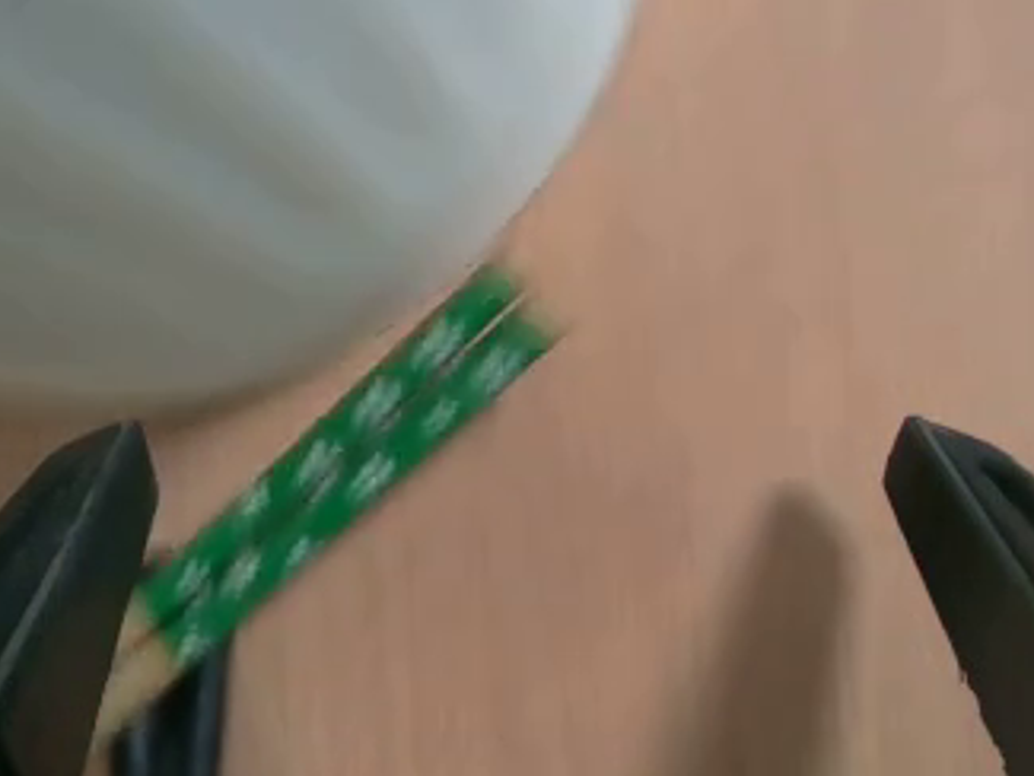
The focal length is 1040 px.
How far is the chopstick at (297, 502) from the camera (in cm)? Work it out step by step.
Real size ~ 1.5 cm
Edge pixels: (267, 468), (333, 541)
Apparent size = sqrt((333 - 267)**2 + (541 - 468)**2) = 98 px
Depth = focal length * real size / apparent size = 1040 * 1.5 / 98 = 15.9 cm
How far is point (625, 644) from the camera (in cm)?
15.2
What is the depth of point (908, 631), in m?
0.145
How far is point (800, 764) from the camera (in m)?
0.148
